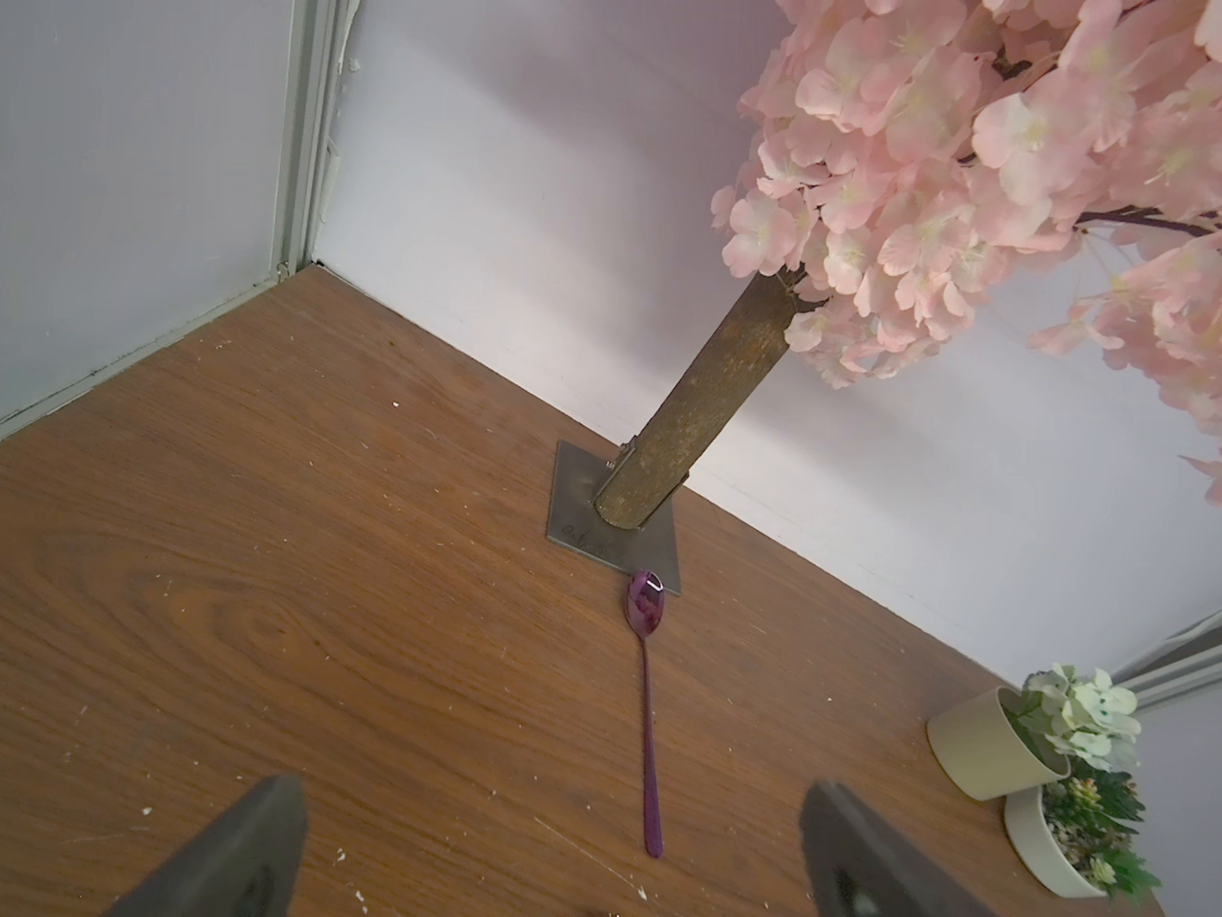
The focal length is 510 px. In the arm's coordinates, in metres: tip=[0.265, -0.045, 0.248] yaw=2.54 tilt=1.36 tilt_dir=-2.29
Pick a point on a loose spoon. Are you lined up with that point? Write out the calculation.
Loose spoon: pixel (647, 715)
Spot straight below the gripper: below the image
Gap right in the image ≈ 0.210 m
Gap up in the image ≈ 0.167 m
Image right, in the arm's axes = (cos(yaw), sin(yaw)) = (cos(2.54), sin(2.54)) = (-0.824, 0.566)
Image up, in the arm's axes = (-sin(yaw), cos(yaw)) = (-0.566, -0.824)
Move = gap right × image right + gap up × image up = 0.210 × (-0.824, 0.566) + 0.167 × (-0.566, -0.824) = (-0.268, -0.019) m
New position = tip + move = (0.265, -0.045) + (-0.268, -0.019) = (-0.003, -0.064) m
Distance to move = √((-0.268)² + (-0.019)²) = 0.269 m
Lined up (within 0.02 m)? 0.269 ≥ 0.02, so no
